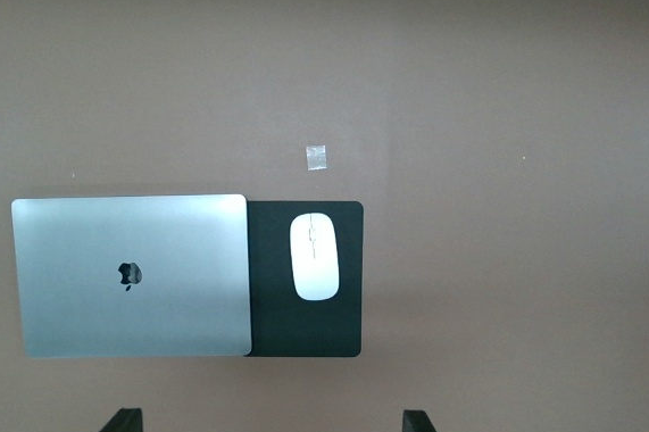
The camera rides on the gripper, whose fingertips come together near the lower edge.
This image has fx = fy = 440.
The gap between the jaw tips and the white mouse is about 16.2 inches.
